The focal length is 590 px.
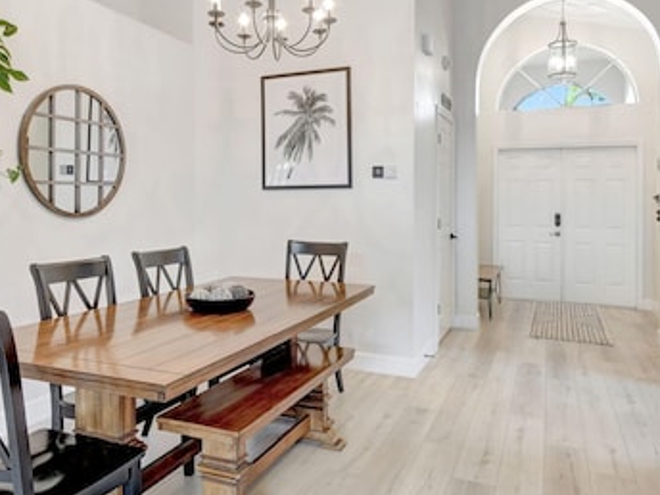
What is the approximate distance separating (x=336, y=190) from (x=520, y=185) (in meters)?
3.63

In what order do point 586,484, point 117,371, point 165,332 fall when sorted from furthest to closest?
1. point 586,484
2. point 165,332
3. point 117,371

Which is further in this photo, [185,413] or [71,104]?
[71,104]

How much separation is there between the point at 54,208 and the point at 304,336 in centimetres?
159

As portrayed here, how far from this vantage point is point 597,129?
6.67 m

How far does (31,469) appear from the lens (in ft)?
5.16

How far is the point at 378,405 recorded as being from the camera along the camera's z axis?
11.9 ft

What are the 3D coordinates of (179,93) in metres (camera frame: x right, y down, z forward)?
(-1.13, -1.17, 4.31)

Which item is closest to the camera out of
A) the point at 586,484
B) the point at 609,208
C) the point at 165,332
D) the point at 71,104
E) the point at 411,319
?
the point at 165,332

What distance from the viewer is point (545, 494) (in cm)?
262

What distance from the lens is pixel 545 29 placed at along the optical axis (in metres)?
6.76

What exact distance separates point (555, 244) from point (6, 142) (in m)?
6.00

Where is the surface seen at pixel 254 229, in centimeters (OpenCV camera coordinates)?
(-59, -15, 456)

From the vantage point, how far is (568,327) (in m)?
5.81

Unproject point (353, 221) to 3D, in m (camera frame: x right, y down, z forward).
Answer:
(0.17, -0.20, 4.25)

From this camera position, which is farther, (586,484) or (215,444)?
(586,484)

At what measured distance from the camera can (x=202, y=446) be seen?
7.78ft

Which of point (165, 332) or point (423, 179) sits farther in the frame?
point (423, 179)

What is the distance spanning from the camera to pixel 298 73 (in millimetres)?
4330

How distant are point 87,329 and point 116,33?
224cm

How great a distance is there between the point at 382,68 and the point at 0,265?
268cm

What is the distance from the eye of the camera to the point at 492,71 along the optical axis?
23.0 feet

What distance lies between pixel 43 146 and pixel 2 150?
0.85 ft
